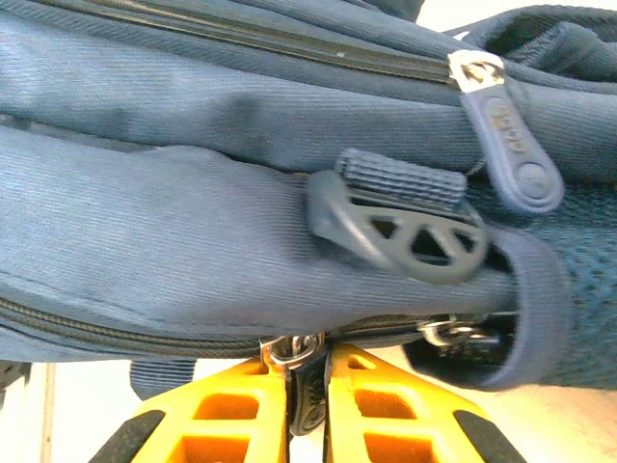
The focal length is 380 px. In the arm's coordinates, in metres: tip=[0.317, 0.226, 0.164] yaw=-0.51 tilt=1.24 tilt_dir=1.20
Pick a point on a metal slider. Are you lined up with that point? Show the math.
Metal slider: pixel (289, 349)
Spot straight below the gripper: (309, 366)
Gap right in the picture ~ 0.000 m
Gap up in the picture ~ -0.001 m
Picture right, in the arm's axes = (cos(yaw), sin(yaw)) = (cos(-0.51), sin(-0.51)) = (0.873, -0.488)
Picture up, in the arm's axes = (-sin(yaw), cos(yaw)) = (0.488, 0.873)
Move = gap right * picture right + gap up * picture up = 0.000 * (0.873, -0.488) + (-0.001) * (0.488, 0.873) = (0.000, -0.001) m
Goal = tip + move = (0.317, 0.226) + (0.000, -0.001) = (0.317, 0.225) m
Distance to move = sqrt(0.000**2 + (-0.001)**2) = 0.001 m
Lined up (within 0.02 m)? 0.001 < 0.02, so yes
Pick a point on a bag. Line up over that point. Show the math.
Bag: pixel (174, 231)
Spot straight below the gripper: (309, 366)
Gap right in the picture ~ -0.009 m
Gap up in the picture ~ 0.010 m
Picture right, in the arm's axes = (cos(yaw), sin(yaw)) = (cos(-0.51), sin(-0.51)) = (0.873, -0.488)
Picture up, in the arm's axes = (-sin(yaw), cos(yaw)) = (0.488, 0.873)
Move = gap right * picture right + gap up * picture up = -0.009 * (0.873, -0.488) + 0.010 * (0.488, 0.873) = (-0.003, 0.013) m
Goal = tip + move = (0.317, 0.226) + (-0.003, 0.013) = (0.314, 0.239) m
Distance to move = sqrt((-0.003)**2 + 0.013**2) = 0.013 m
Lined up before moving (within 0.02 m)? 0.013 < 0.02, so yes
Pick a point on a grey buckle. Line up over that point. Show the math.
Grey buckle: pixel (400, 227)
Spot straight below the gripper: (309, 366)
Gap right in the picture ~ 0.030 m
Gap up in the picture ~ 0.011 m
Picture right, in the arm's axes = (cos(yaw), sin(yaw)) = (cos(-0.51), sin(-0.51)) = (0.873, -0.488)
Picture up, in the arm's axes = (-sin(yaw), cos(yaw)) = (0.488, 0.873)
Move = gap right * picture right + gap up * picture up = 0.030 * (0.873, -0.488) + 0.011 * (0.488, 0.873) = (0.032, -0.005) m
Goal = tip + move = (0.317, 0.226) + (0.032, -0.005) = (0.349, 0.221) m
Distance to move = sqrt(0.032**2 + (-0.005)**2) = 0.032 m
Lined up before moving (within 0.02 m)? 0.032 >= 0.02, so no
